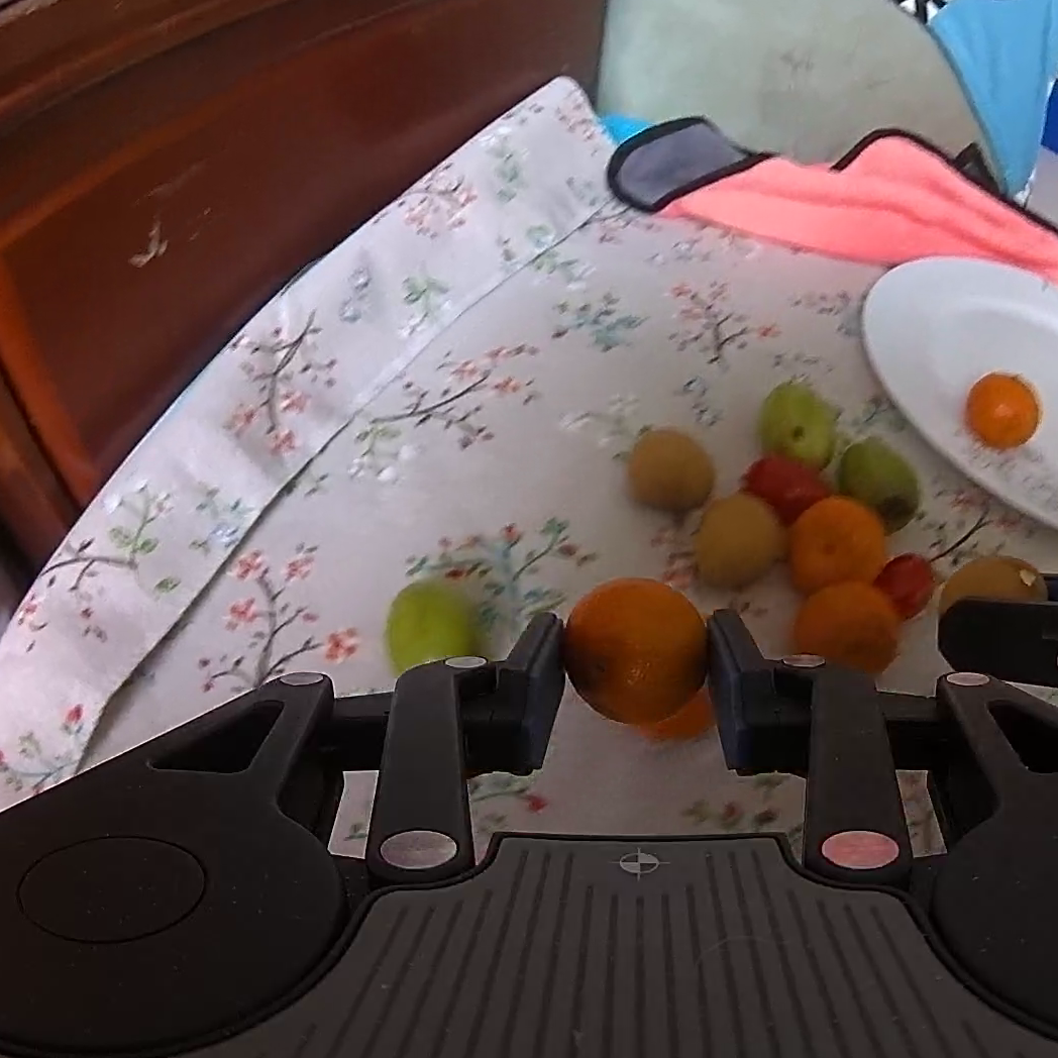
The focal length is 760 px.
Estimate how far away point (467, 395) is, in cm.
29.0
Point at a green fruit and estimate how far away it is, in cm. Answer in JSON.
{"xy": [872, 472], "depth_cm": 25.6}
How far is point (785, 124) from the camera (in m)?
0.494
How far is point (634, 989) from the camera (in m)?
0.044
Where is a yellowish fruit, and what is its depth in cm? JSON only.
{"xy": [738, 536], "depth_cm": 23.4}
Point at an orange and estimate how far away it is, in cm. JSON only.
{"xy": [631, 641], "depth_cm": 14.0}
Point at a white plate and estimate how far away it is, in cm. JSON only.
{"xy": [945, 322], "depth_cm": 36.1}
